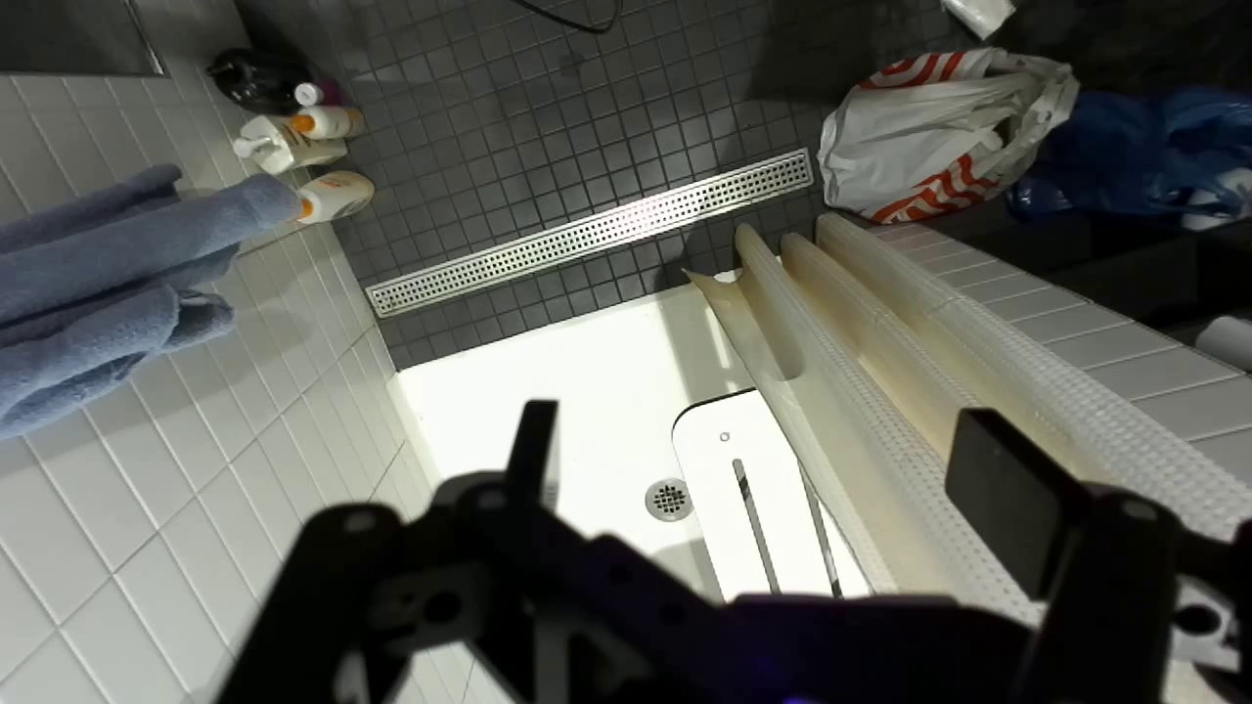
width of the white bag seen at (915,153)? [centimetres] 30.8 centimetres.
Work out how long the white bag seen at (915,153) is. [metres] 0.497 metres.
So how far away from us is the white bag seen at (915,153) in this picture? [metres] 1.378 metres.
